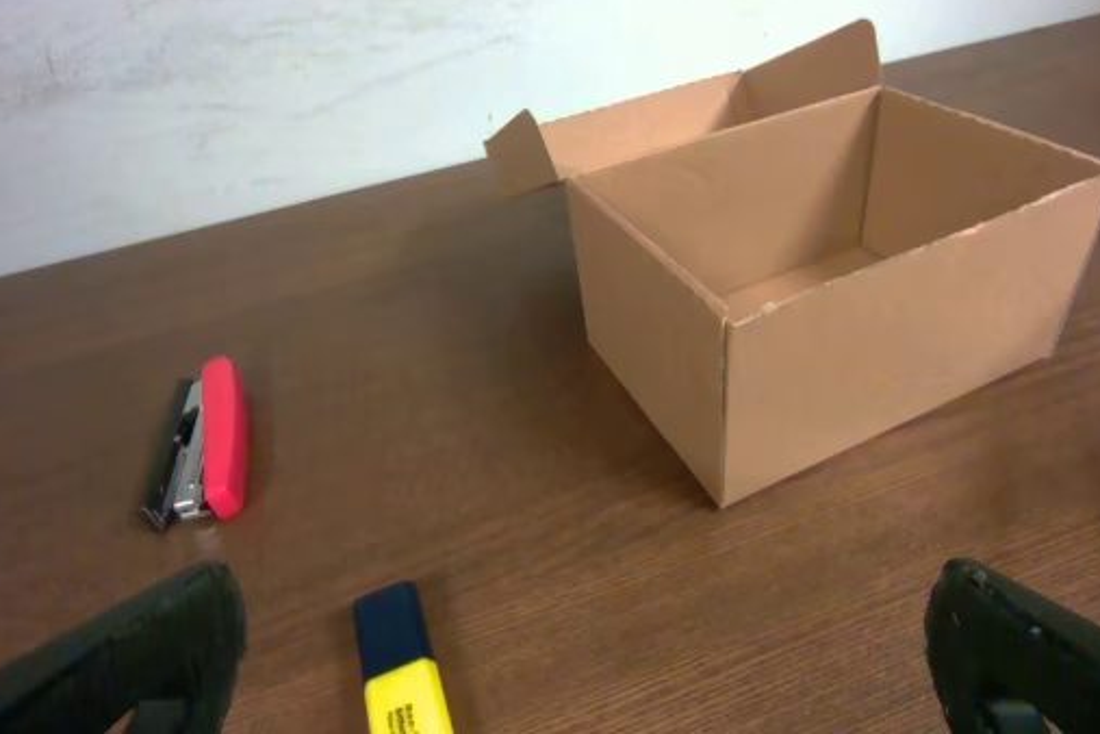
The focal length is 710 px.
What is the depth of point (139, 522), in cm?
32.8
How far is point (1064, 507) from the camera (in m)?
0.282
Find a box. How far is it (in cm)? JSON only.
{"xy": [834, 235], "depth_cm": 42.7}
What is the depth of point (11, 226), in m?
0.529
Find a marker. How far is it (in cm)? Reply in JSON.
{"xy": [404, 698], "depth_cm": 23.2}
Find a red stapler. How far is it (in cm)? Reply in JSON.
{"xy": [196, 487], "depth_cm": 32.0}
